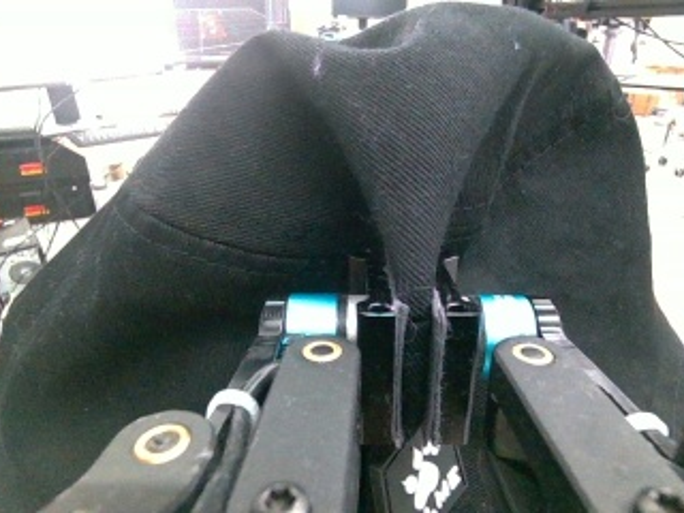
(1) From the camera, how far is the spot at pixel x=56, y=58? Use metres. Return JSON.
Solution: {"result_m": 1.468}
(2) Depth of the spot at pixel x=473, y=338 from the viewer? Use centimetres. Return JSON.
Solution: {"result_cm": 8.4}
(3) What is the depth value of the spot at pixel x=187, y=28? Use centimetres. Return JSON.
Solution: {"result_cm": 177.5}
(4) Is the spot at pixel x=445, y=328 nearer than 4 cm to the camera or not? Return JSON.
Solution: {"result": false}
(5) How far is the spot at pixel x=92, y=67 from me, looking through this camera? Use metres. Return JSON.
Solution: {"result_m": 1.543}
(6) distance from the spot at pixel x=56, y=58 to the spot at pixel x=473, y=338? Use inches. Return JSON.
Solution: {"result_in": 70.0}
